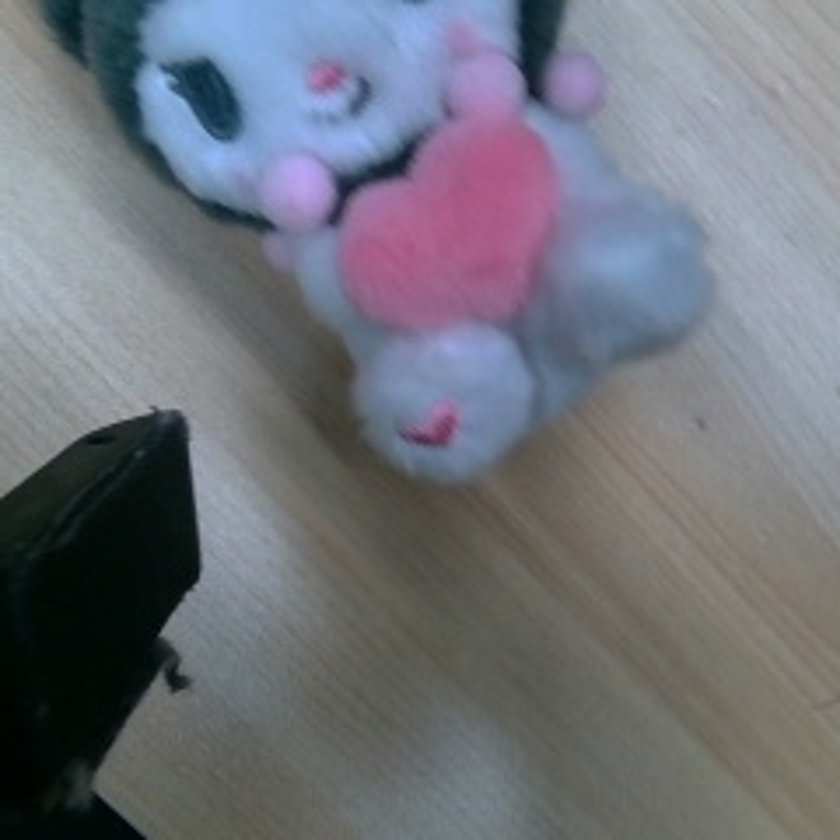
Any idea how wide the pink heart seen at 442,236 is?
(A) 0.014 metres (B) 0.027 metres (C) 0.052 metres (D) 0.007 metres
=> (B) 0.027 metres
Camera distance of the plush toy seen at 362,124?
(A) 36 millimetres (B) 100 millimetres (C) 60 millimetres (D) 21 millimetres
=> (B) 100 millimetres
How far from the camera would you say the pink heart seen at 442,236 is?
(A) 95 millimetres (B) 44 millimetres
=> (A) 95 millimetres
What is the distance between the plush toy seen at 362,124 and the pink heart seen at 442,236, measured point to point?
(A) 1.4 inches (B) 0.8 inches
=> (B) 0.8 inches
